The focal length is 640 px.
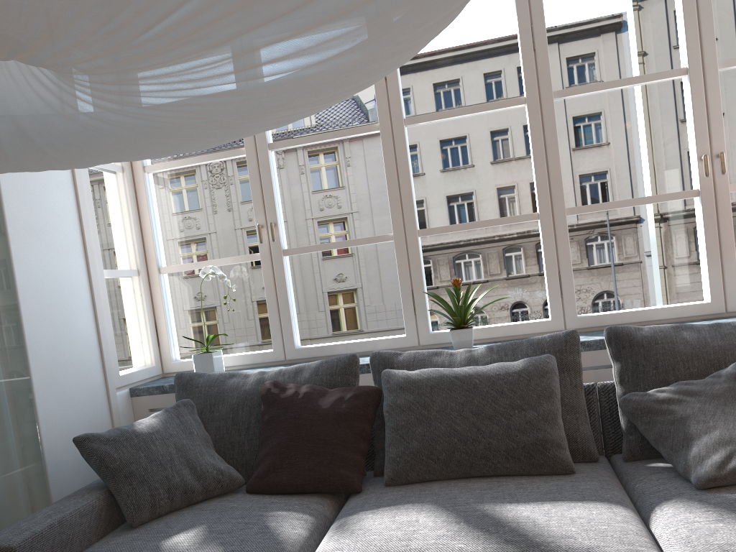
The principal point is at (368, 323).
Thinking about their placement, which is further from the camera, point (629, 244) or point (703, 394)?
point (629, 244)

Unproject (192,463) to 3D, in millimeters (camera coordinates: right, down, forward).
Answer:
(-653, 518, 2363)

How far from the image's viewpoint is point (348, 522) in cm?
198

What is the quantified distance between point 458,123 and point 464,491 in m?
58.1

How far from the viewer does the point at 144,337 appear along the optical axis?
20635 mm

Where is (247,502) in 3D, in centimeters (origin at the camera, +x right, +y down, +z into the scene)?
(-43, 64, 226)

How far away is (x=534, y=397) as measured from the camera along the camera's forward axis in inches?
87.6

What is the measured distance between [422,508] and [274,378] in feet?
3.01

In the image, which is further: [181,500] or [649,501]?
[181,500]

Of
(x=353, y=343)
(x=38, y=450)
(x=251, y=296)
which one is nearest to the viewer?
(x=38, y=450)

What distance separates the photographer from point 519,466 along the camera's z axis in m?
2.16

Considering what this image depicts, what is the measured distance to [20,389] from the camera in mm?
2387

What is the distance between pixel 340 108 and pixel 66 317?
59381mm

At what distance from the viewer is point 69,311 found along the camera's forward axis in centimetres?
271

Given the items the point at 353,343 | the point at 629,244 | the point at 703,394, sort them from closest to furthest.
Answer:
the point at 703,394, the point at 353,343, the point at 629,244

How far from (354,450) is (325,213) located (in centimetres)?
5940

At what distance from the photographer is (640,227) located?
168ft

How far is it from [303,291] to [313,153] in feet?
43.0

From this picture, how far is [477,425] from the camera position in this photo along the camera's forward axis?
2.22 m

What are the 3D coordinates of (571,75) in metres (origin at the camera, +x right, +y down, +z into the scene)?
(16.72, -20.35, 52.16)

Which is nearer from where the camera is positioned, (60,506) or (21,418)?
(60,506)

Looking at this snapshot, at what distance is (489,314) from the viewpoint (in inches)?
2256

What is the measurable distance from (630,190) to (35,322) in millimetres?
54823
